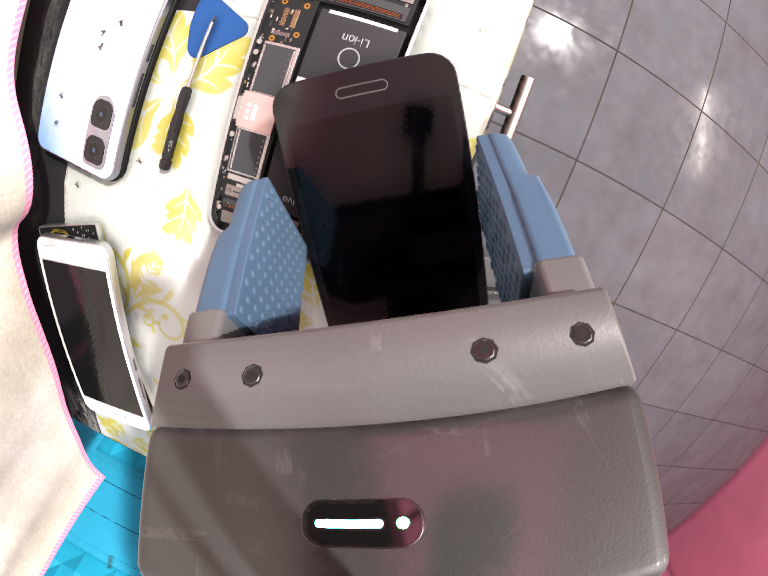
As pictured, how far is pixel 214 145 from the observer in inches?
6.38

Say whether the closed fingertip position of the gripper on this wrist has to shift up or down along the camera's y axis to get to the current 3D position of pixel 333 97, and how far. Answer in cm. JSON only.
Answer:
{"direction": "up", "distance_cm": 3.5}

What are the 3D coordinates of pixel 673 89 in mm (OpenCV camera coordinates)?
(725, -497, 677)

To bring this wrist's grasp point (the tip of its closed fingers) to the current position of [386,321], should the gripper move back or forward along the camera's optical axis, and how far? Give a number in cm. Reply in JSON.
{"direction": "back", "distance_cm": 5.7}

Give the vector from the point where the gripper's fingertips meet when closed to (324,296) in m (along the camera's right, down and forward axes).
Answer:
(-0.023, 0.035, 0.025)

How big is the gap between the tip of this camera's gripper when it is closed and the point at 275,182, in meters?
0.063

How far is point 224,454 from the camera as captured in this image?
0.060 metres

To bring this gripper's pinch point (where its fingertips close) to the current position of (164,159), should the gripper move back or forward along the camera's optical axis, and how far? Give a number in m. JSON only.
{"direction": "forward", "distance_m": 0.033}

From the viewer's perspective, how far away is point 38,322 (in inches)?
7.00

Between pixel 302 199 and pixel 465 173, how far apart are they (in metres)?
0.060

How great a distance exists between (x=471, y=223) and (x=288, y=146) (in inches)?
2.84

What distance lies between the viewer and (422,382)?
6.2cm

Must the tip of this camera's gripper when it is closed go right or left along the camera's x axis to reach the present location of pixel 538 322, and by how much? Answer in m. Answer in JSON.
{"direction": "right", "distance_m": 0.028}

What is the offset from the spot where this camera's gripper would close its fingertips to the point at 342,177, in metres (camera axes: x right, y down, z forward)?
(-0.014, -0.008, 0.005)

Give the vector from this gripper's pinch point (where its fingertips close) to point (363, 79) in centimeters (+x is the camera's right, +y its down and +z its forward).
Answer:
(-0.6, -4.0, -1.0)

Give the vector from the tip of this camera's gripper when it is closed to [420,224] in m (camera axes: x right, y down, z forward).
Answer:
(0.014, 0.008, 0.010)

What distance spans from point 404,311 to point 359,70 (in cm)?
9.3

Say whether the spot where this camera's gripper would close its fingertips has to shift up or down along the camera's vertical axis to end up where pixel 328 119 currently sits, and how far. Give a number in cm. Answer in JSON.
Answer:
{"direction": "up", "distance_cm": 2.8}

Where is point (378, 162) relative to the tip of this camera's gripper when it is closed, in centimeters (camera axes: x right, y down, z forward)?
(-0.1, -1.3, 0.2)

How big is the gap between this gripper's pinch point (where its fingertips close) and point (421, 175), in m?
0.017
